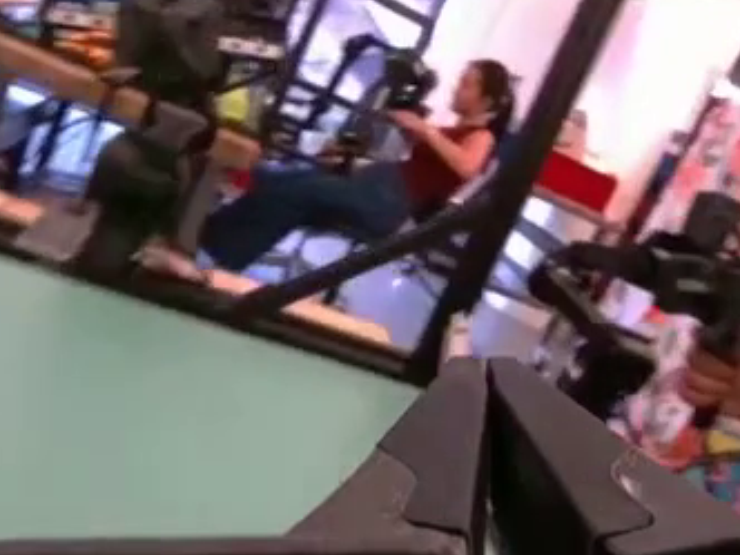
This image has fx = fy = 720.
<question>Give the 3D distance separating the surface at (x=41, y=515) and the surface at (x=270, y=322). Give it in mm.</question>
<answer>around 412 mm</answer>
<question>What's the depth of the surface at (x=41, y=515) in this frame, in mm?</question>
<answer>around 429 mm</answer>
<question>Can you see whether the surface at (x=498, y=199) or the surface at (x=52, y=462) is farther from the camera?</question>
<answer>the surface at (x=498, y=199)</answer>
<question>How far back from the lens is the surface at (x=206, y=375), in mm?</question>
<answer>around 669 mm</answer>
